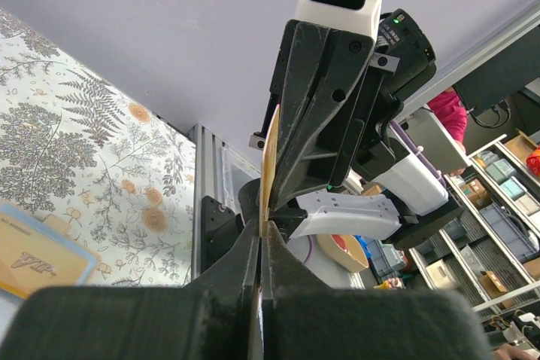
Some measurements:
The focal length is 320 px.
How far is the gold credit card @ <8, 255> in front of your fingers, counting only the direction they point? Round it.
4 cm.
Which side would I find the gold credit card @ <8, 255> on relative to my fingers, left or right?
Left.
